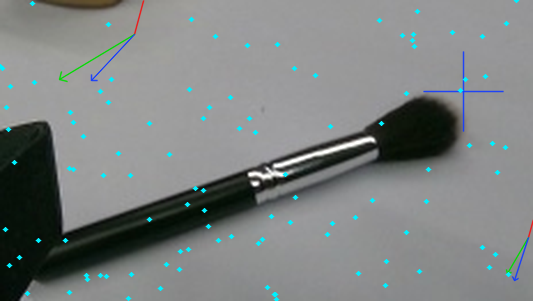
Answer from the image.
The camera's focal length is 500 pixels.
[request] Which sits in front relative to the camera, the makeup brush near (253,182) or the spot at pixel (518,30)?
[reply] The makeup brush near (253,182).
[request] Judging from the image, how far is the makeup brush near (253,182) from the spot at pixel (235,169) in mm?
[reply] 22 millimeters.
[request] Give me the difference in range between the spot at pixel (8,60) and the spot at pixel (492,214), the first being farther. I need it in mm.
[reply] 74 millimeters.
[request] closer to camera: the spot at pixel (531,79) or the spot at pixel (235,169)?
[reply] The spot at pixel (235,169).
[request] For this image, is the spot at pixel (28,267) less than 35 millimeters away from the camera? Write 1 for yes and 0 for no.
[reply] 0
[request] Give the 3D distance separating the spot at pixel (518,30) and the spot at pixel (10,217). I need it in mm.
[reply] 246 millimeters.
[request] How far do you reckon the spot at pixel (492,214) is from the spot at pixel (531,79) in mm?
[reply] 83 millimeters.
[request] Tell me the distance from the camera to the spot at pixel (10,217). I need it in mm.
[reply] 71 millimeters.
